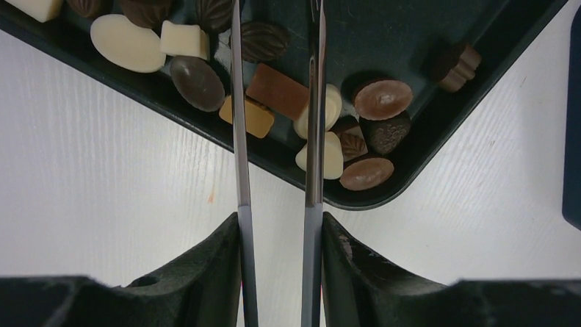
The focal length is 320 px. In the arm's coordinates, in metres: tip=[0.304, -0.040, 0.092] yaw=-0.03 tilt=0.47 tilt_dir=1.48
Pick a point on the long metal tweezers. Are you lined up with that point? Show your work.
Long metal tweezers: pixel (244, 211)
Spot straight below the gripper: (279, 169)
Error right in the image ≈ -0.015 m
Error up in the image ≈ 0.009 m (measured parallel to the ground, though from here the point appears below the landing spot)
Image right, in the arm's axes = (cos(yaw), sin(yaw)) = (cos(-0.03), sin(-0.03)) = (1.000, -0.030)
Image up, in the arm's axes = (-sin(yaw), cos(yaw)) = (0.030, 1.000)
Move = error right × image right + error up × image up = -0.015 × (1.000, -0.030) + 0.009 × (0.030, 1.000) = (-0.015, 0.009) m
Target = tip + move = (0.304, -0.040) + (-0.015, 0.009) = (0.289, -0.031) m
Distance to move = √((-0.015)² + 0.009²) = 0.017 m
Lined up (within 0.02 m)? 0.017 < 0.02, so yes
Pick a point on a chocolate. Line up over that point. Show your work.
Chocolate: pixel (197, 81)
Spot straight below the gripper: (279, 169)
Error right in the image ≈ -0.047 m
Error up in the image ≈ 0.055 m
Image right, in the arm's axes = (cos(yaw), sin(yaw)) = (cos(-0.03), sin(-0.03)) = (1.000, -0.030)
Image up, in the arm's axes = (-sin(yaw), cos(yaw)) = (0.030, 1.000)
Move = error right × image right + error up × image up = -0.047 × (1.000, -0.030) + 0.055 × (0.030, 1.000) = (-0.045, 0.056) m
Target = tip + move = (0.304, -0.040) + (-0.045, 0.056) = (0.259, 0.016) m
Distance to move = √((-0.045)² + 0.056²) = 0.072 m
Already lined up (within 0.02 m)? 0.072 ≥ 0.02, so no
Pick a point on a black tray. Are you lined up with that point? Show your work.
Black tray: pixel (389, 34)
Spot straight below the gripper: (279, 169)
Error right in the image ≈ 0.069 m
Error up in the image ≈ 0.079 m
Image right, in the arm's axes = (cos(yaw), sin(yaw)) = (cos(-0.03), sin(-0.03)) = (1.000, -0.030)
Image up, in the arm's axes = (-sin(yaw), cos(yaw)) = (0.030, 1.000)
Move = error right × image right + error up × image up = 0.069 × (1.000, -0.030) + 0.079 × (0.030, 1.000) = (0.071, 0.077) m
Target = tip + move = (0.304, -0.040) + (0.071, 0.077) = (0.375, 0.037) m
Distance to move = √(0.071² + 0.077²) = 0.105 m
Lined up (within 0.02 m)? 0.105 ≥ 0.02, so no
